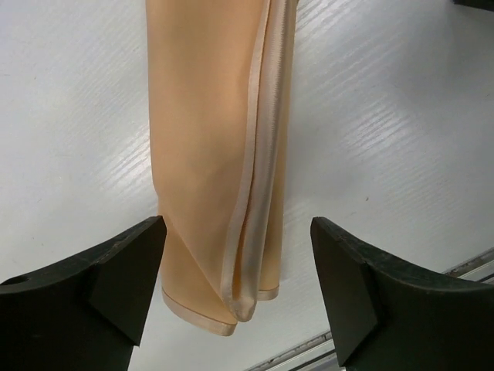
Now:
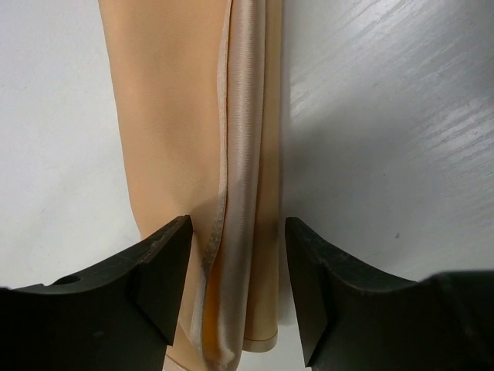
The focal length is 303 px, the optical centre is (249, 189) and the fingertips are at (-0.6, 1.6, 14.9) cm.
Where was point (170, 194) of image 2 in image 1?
[192, 168]
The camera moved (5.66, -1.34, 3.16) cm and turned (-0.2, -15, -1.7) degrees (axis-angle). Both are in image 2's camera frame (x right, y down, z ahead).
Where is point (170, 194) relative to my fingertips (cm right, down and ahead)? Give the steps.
In image 1: (192, 168)
Lens distortion: small
Without the rotation = (192, 168) rotated by (0.2, 15, 1.7) degrees = (273, 167)
Disparity in x = 273 - 170 = 103 px
Pixels from centre = 273 - 249 = 24 px
Depth = (focal length * move right - pixels from centre * move ahead) / disparity = (303 * 5.66 - 24 * 3.16) / 103 = (1714.98 - 75.84) / 103 = 1639.14 / 103 = 15.9 cm
Right of the camera = (x - centre x) * depth / focal length = (170 - 249) * 15.9 / 303 = -4.1 cm
Down from the camera = (y - centre y) * depth / focal length = (194 - 189) * 15.9 / 303 = 0.3 cm
From the fingertips = (right, down, depth) - fingertips = (-4.1, 0.3, 15.9) - (-0.6, 1.6, 14.9) = (-3.5, -1.3, 1.0) cm
Would closing now pinch that exact spot? no
